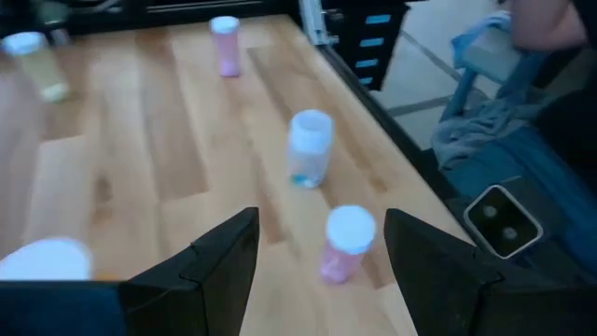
Operator: Can you tell me the distance from the gripper's fingers to the whitish-blue bottle seen at (310, 148) (mm)? Reply in plain English.
Robot: The whitish-blue bottle seen at (310, 148) is located 116 mm from the end effector's fingertips.
Operator: Is 100 mm more than the distance from the fingertips to the small pink bottle seen at (344, 245)? Return a boolean.
Robot: true
